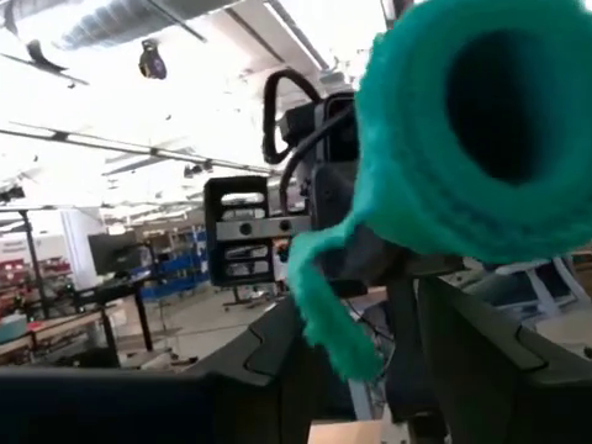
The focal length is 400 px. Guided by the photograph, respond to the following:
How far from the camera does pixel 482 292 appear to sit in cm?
204.6

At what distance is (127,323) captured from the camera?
14.285 feet

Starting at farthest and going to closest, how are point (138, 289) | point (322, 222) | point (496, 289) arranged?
1. point (138, 289)
2. point (496, 289)
3. point (322, 222)

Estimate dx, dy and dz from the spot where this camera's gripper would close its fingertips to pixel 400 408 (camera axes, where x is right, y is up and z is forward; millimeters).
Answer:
(113, -221, 393)

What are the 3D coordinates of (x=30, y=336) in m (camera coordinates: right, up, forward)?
(-1.839, -0.795, 2.951)

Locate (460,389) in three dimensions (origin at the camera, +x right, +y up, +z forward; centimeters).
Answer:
(3.3, -3.4, 7.7)

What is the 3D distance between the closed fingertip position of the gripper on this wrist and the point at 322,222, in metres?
0.090

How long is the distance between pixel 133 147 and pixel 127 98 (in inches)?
23.33

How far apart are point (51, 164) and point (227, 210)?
16.591 ft

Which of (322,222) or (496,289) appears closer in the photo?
(322,222)

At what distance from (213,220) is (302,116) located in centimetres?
12.0

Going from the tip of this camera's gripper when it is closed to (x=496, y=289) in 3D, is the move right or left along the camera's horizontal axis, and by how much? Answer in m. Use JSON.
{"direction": "right", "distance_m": 1.039}

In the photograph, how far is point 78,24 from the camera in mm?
2729

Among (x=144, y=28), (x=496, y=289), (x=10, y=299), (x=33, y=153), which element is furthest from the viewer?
(x=33, y=153)

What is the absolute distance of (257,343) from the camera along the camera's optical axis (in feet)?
0.221

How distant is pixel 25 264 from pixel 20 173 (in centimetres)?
104.3

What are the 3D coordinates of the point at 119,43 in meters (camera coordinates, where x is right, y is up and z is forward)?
(-1.236, 1.254, 2.941)

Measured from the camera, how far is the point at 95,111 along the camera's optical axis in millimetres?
4109

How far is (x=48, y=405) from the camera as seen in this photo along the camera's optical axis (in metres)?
0.036

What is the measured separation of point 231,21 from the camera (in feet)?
11.720

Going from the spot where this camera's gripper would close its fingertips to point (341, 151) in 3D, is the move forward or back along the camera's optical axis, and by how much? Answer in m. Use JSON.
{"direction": "forward", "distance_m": 0.134}

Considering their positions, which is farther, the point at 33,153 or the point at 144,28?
the point at 33,153

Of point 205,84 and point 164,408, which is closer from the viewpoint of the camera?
point 164,408

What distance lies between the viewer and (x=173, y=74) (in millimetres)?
4000

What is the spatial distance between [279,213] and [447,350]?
0.487 ft

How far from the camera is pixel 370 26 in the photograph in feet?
11.455

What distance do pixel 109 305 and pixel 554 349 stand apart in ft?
13.672
